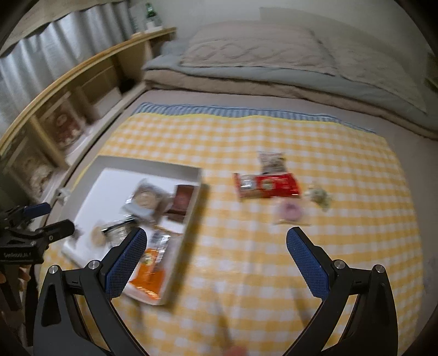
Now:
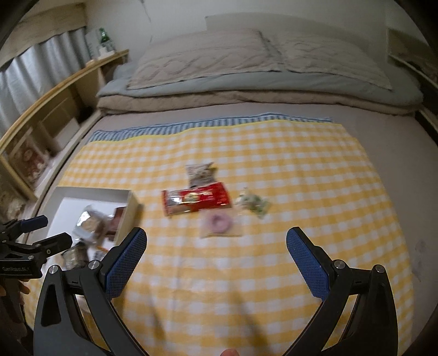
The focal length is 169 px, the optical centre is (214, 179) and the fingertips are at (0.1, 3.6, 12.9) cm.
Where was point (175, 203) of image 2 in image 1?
[250, 187]
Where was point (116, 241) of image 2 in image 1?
[185, 222]
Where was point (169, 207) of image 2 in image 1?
[243, 190]
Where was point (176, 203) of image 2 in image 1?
[251, 187]
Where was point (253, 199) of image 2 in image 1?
[322, 193]
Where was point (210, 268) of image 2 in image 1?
[281, 253]
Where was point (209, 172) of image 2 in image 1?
[281, 161]
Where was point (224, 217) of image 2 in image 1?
[296, 206]
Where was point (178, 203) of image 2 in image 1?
[253, 188]
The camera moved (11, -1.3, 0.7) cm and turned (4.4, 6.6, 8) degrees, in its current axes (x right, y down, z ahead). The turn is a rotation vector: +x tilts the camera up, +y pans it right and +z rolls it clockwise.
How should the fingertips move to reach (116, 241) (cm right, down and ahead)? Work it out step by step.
Same point in image 1: (185, 222)
Lens distortion: too large to triangulate
Depth ≈ 25.2 cm
Right of the camera ≈ -17.8 cm
Down from the camera ≈ 11.3 cm
Offset = (right, down, depth) - fingertips = (-17.8, 11.3, 25.2) - (0.1, 3.6, 12.9) = (-17.9, 7.7, 12.3) cm
Between the fingers? no
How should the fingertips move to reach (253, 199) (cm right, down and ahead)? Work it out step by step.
Same point in image 1: (322, 193)
Lens distortion: too large to triangulate
Depth ≈ 29.9 cm
Right of the camera ≈ 7.1 cm
Down from the camera ≈ 3.6 cm
Offset = (right, down, depth) - fingertips = (7.1, 3.6, 29.9) - (0.1, 3.6, 12.9) = (7.0, 0.0, 17.0) cm
Between the fingers? no
